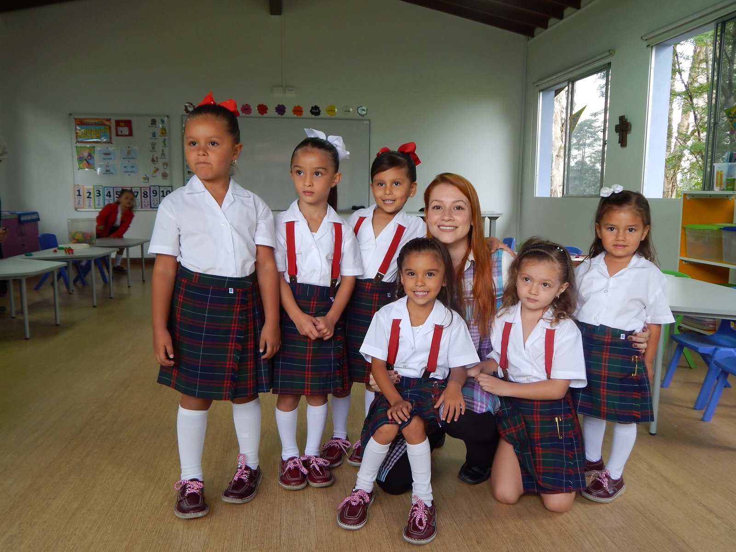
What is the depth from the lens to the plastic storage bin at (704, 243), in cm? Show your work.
Opposite edges: (685, 243), (722, 243)
True span across the view: about 24.7 cm
Span in the image = 722 - 685 = 37 px
Focal length: about 550 px
Depth = focal length * true span / span in the image = 550 * 24.7 / 37 = 367.2 cm
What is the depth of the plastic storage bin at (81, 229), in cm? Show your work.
Opposite edges: (67, 231), (95, 231)
True span across the view: about 27.7 cm
Span in the image = 95 - 67 = 28 px
Depth = focal length * true span / span in the image = 550 * 27.7 / 28 = 544.1 cm
